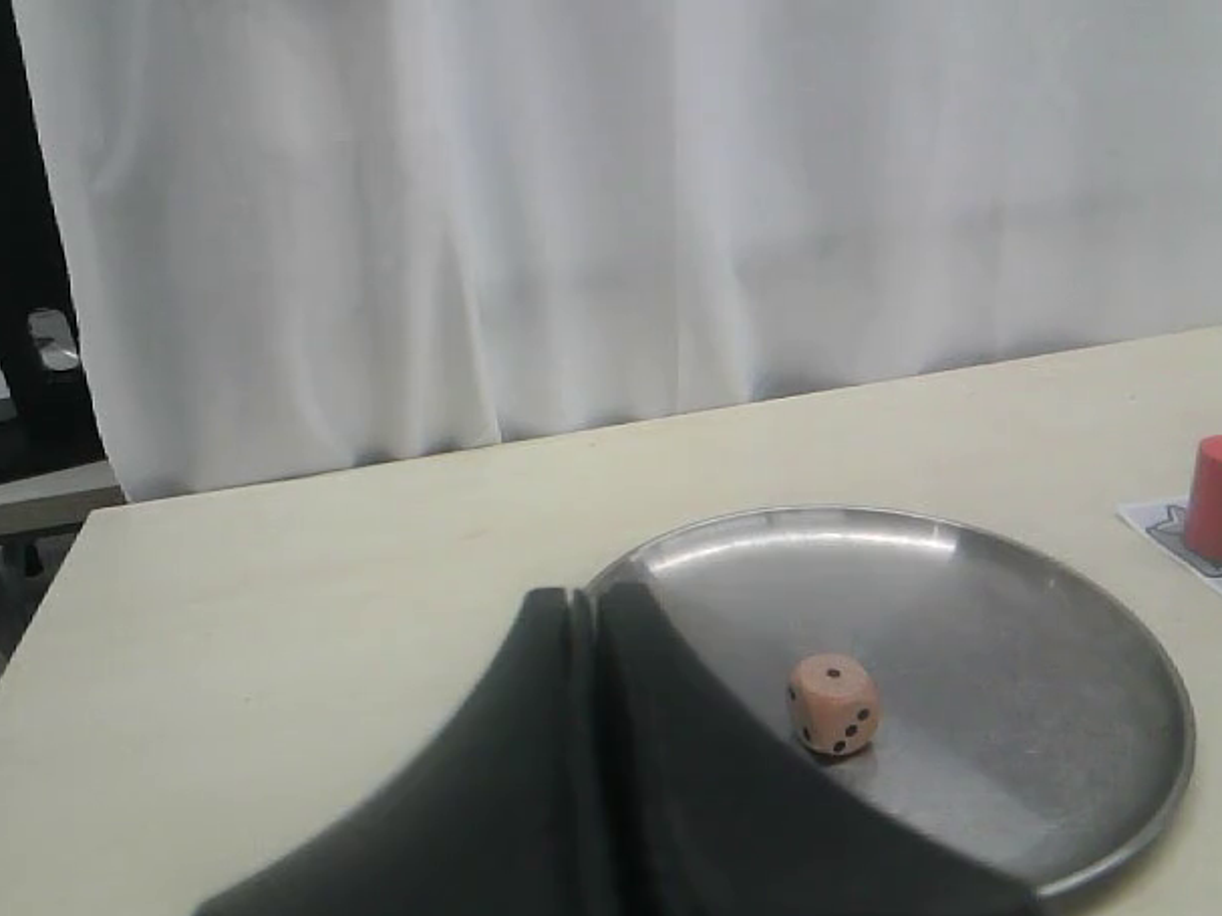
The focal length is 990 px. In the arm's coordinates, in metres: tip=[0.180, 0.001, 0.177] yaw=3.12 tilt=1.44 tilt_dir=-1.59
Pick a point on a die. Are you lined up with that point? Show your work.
Die: pixel (832, 705)
Going straight down, the gripper lands: below the image
Gap right in the image ≈ 0.083 m
Gap up in the image ≈ 0.193 m
Image right, in the arm's axes = (cos(yaw), sin(yaw)) = (cos(3.12), sin(3.12)) = (-1.000, 0.022)
Image up, in the arm's axes = (-sin(yaw), cos(yaw)) = (-0.022, -1.000)
Move = gap right × image right + gap up × image up = 0.083 × (-1.000, 0.022) + 0.193 × (-0.022, -1.000) = (-0.087, -0.191) m
Target = tip + move = (0.180, 0.001) + (-0.087, -0.191) = (0.093, -0.190) m
Distance to move = √((-0.087)² + (-0.191)²) = 0.210 m
Lined up (within 0.02 m)? 0.210 ≥ 0.02, so no
